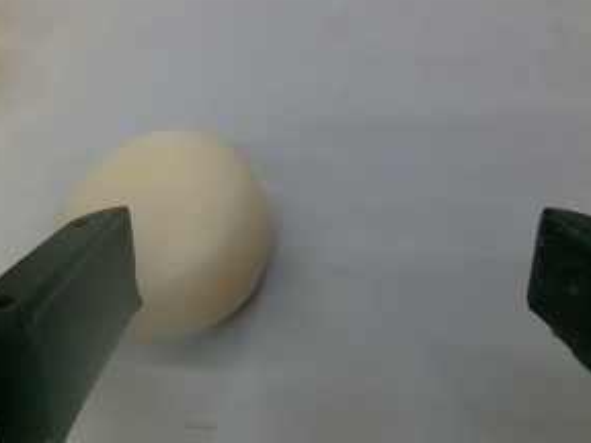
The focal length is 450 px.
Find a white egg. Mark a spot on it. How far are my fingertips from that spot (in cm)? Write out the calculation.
Where the fingertips would meet: at (325, 222), depth ≈ 11.2 cm
White egg: at (177, 175), depth ≈ 14.8 cm
Ahead = object depth − fingertip depth = 14.8 − 11.2 = 3.6 cm
Right of the fingertips ≈ -4.6 cm
Down from the fingertips ≈ -1.4 cm
Total distance = √(ahead² + right² + down²) = √(3.6² + (-4.6)² + (-1.4)²) = 6.0 cm
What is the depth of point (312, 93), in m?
0.204
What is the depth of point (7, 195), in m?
0.202
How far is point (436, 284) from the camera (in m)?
0.150
